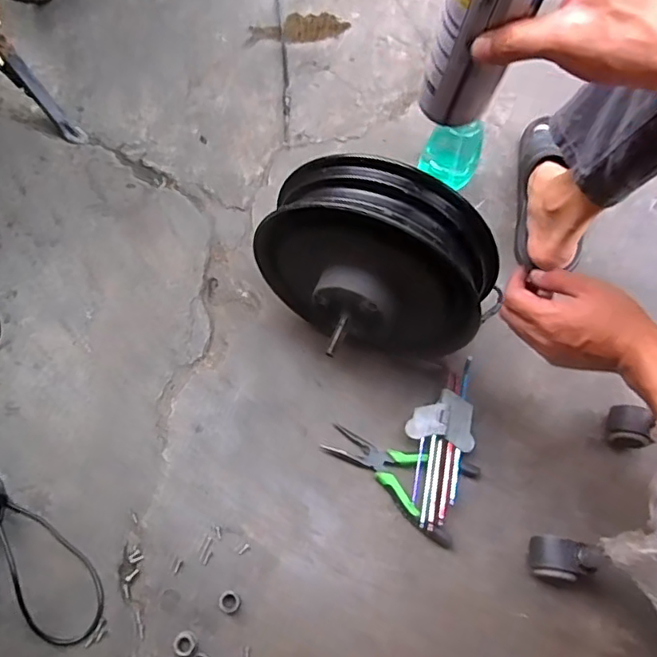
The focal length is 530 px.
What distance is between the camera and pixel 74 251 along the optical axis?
2.474 ft

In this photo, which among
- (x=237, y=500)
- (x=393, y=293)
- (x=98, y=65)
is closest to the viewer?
(x=393, y=293)

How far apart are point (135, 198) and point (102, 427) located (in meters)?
0.355

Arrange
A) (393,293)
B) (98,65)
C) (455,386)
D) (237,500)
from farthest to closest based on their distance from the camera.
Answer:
(98,65), (455,386), (237,500), (393,293)

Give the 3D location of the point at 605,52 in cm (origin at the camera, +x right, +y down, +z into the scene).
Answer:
(16.8, -16.8, 35.2)

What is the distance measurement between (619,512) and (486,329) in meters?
0.273

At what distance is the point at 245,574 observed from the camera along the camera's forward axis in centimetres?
58.5

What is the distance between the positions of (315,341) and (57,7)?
759 millimetres

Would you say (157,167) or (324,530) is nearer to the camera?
(324,530)

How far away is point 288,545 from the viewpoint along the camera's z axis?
1.983 ft

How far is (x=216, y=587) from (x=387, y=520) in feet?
0.705

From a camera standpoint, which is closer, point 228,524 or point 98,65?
point 228,524

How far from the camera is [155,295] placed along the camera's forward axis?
73.0 cm

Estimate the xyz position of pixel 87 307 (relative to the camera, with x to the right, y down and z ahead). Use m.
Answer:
(-0.336, -0.027, 0.718)

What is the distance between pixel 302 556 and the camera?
0.600 meters

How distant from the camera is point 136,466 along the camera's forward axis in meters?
0.631

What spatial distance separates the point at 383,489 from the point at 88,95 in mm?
772

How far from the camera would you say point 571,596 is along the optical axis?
614 mm

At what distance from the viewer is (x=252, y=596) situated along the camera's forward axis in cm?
57.7

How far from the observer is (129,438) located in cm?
64.3

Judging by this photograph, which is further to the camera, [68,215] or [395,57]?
[395,57]

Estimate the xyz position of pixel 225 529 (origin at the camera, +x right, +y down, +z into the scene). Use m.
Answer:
(-0.124, 0.241, 0.610)
